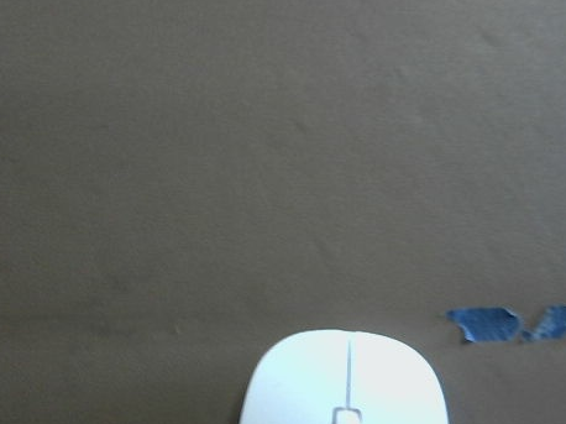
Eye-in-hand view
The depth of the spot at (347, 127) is 7.0 inches.
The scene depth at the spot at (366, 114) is 7.0 inches.
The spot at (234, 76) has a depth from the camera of 7.2 inches.
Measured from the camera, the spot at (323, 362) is 6.0 inches away.
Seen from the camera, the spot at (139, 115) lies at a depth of 7.2 inches.
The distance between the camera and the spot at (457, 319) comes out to 6.7 inches.
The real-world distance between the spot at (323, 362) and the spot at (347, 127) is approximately 2.8 inches.
